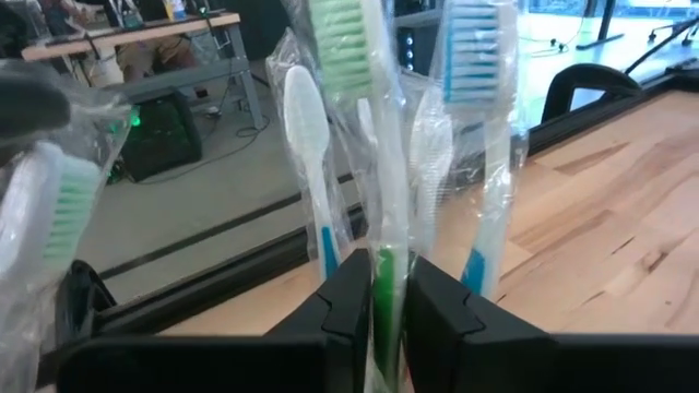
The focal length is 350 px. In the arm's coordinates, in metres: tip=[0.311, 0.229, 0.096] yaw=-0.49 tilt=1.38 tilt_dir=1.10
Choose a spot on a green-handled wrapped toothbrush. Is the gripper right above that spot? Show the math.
Green-handled wrapped toothbrush: pixel (391, 164)
Going straight down, the gripper lands at: (384, 261)
Error right in the picture ≈ 0.003 m
Error up in the picture ≈ -0.011 m, after correcting for the viewing angle (in raw pixels, the point is above the landing spot)
Picture right, in the arm's axes = (cos(yaw), sin(yaw)) = (cos(-0.49), sin(-0.49)) = (0.882, -0.471)
Picture up, in the arm's axes = (-sin(yaw), cos(yaw)) = (0.471, 0.882)
Move = error right × picture right + error up × picture up = 0.003 × (0.882, -0.471) + (-0.011) × (0.471, 0.882) = (-0.003, -0.011) m
Target = tip + move = (0.311, 0.229) + (-0.003, -0.011) = (0.308, 0.218) m
Distance to move = √((-0.003)² + (-0.011)²) = 0.011 m
Lined up (within 0.02 m)? 0.011 < 0.02, so yes
